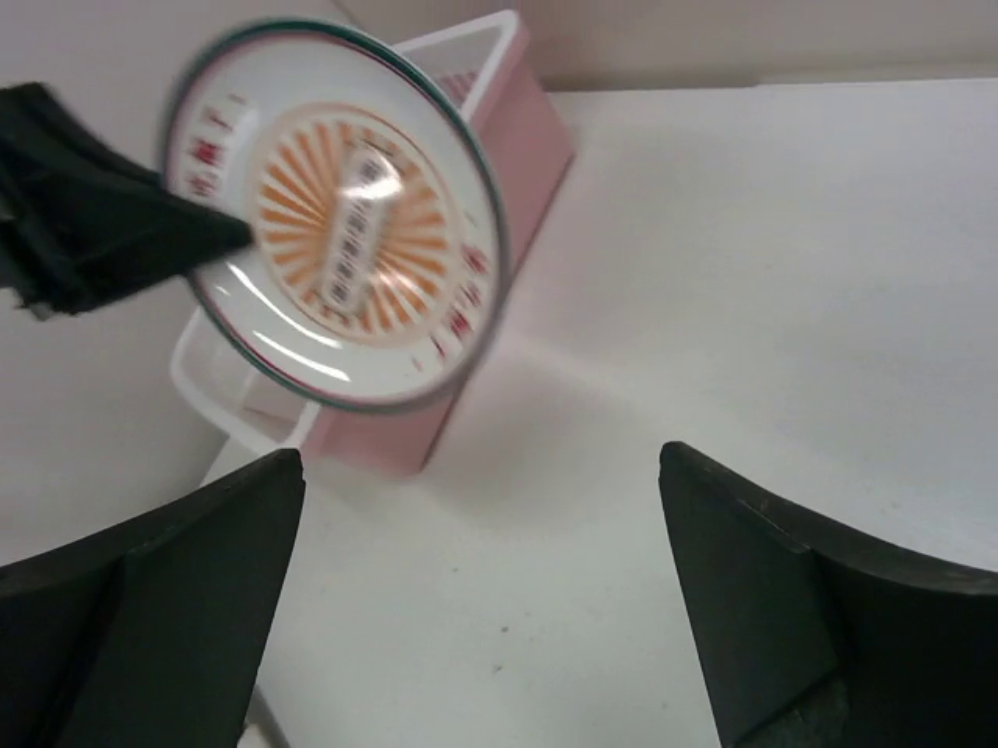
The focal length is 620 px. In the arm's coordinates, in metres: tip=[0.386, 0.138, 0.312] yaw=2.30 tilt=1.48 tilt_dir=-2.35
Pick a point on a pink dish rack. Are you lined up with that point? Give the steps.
Pink dish rack: at (371, 443)
Going straight down, the gripper lands at: (781, 640)
Gap right in the picture ≈ -0.267 m
Gap up in the picture ≈ 0.172 m
Picture right, in the arm's axes = (cos(yaw), sin(yaw)) = (cos(2.30), sin(2.30)) = (-0.666, 0.746)
Picture up, in the arm's axes = (-sin(yaw), cos(yaw)) = (-0.746, -0.666)
Move = gap right × picture right + gap up × picture up = -0.267 × (-0.666, 0.746) + 0.172 × (-0.746, -0.666) = (0.050, -0.314) m
Goal = tip + move = (0.386, 0.138) + (0.050, -0.314) = (0.436, -0.176) m
Length of the move = √(0.050² + (-0.314)²) = 0.318 m
Lined up (within 0.02 m)? 0.318 ≥ 0.02, so no
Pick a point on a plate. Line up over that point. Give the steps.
Plate: at (306, 131)
Going straight down, the gripper lands at: (781, 640)
Gap right in the picture ≈ -0.093 m
Gap up in the picture ≈ 0.187 m
Picture right, in the arm's axes = (cos(yaw), sin(yaw)) = (cos(2.30), sin(2.30)) = (-0.666, 0.746)
Picture up, in the arm's axes = (-sin(yaw), cos(yaw)) = (-0.746, -0.666)
Move = gap right × picture right + gap up × picture up = -0.093 × (-0.666, 0.746) + 0.187 × (-0.746, -0.666) = (-0.078, -0.194) m
Goal = tip + move = (0.386, 0.138) + (-0.078, -0.194) = (0.308, -0.056) m
Length of the move = √((-0.078)² + (-0.194)²) = 0.209 m
Lined up already (within 0.02 m)? 0.209 ≥ 0.02, so no
